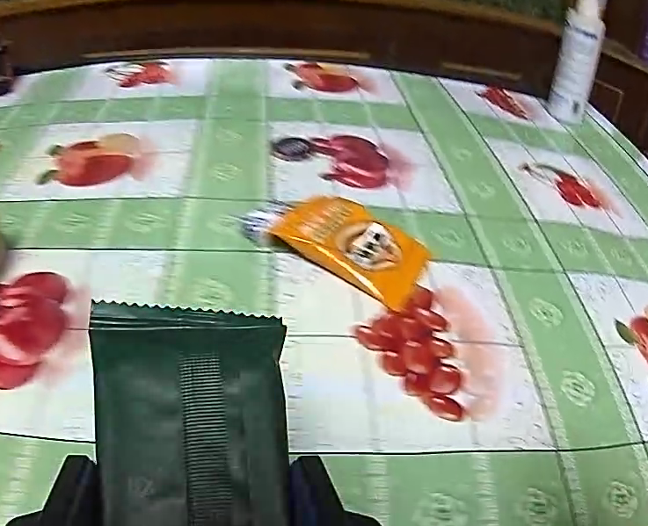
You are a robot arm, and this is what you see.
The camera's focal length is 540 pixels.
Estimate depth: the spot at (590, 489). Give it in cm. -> 22.3 cm from the camera.
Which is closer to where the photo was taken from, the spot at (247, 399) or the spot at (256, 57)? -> The spot at (247, 399), I think.
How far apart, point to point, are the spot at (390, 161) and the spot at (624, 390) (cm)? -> The distance is about 25.3 cm.
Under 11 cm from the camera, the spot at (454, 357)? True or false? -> False.
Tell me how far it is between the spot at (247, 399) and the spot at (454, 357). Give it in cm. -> Approximately 17.4 cm.
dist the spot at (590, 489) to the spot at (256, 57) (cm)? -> Just about 117.7 cm.
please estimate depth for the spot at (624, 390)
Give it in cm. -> Roughly 27.5 cm from the viewpoint.
